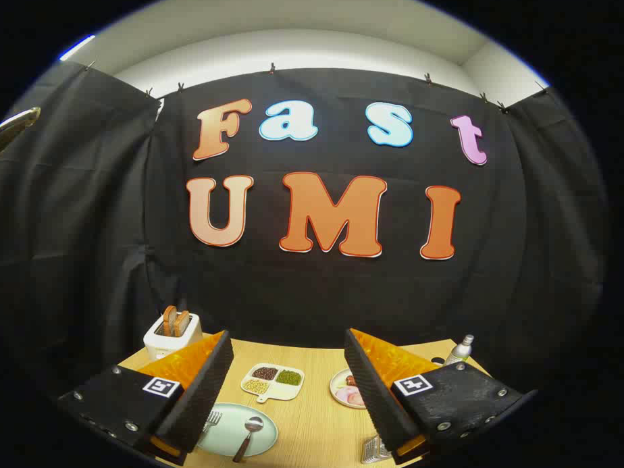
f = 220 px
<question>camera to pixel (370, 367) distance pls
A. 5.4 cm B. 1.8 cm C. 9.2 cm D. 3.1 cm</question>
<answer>C</answer>
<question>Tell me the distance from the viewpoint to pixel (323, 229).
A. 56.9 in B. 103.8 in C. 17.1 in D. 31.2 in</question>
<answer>D</answer>
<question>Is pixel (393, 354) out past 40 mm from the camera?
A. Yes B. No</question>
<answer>A</answer>
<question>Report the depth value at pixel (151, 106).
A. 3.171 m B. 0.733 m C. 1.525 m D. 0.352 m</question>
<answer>B</answer>
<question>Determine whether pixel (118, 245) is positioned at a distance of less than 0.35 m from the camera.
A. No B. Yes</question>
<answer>A</answer>
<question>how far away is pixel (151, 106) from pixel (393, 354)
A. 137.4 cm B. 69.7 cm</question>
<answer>A</answer>
